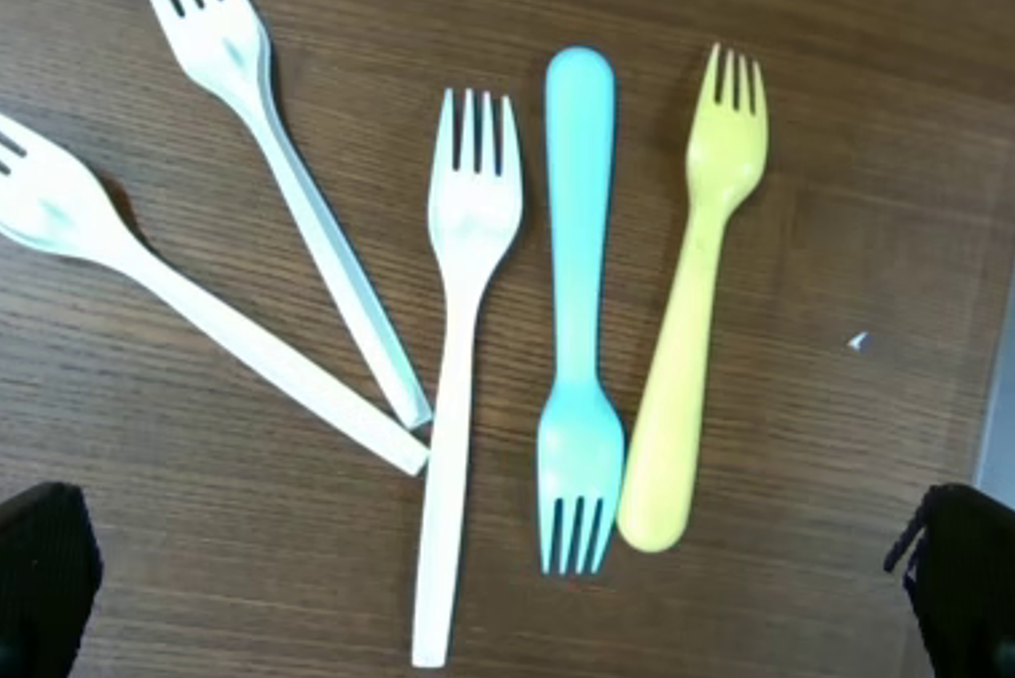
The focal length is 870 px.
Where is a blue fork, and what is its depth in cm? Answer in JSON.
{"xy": [577, 427], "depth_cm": 25.1}
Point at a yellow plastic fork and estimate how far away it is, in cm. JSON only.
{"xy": [732, 121], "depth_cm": 27.3}
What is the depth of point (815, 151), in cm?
28.9
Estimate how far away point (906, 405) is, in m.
0.278
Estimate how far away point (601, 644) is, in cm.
25.0
